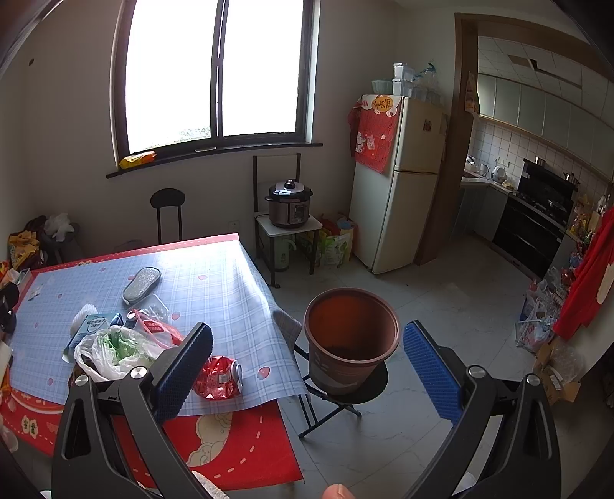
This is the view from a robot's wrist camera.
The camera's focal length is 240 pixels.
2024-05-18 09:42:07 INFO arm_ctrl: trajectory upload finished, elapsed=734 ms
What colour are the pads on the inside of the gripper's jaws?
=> Blue
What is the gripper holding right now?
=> Nothing, it's open
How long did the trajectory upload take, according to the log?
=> 734 ms
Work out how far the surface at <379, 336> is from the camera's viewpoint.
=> Approx. 25.6 in
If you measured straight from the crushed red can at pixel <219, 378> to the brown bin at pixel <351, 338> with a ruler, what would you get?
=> Approx. 18.5 in
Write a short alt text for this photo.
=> A robot gripper's view of a home dining area with a cluttered table, a fridge and a doorway into a kitchen.
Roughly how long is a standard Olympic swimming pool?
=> An Olympic swimming pool is 50 metres long.
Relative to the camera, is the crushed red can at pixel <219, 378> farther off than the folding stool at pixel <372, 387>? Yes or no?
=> No
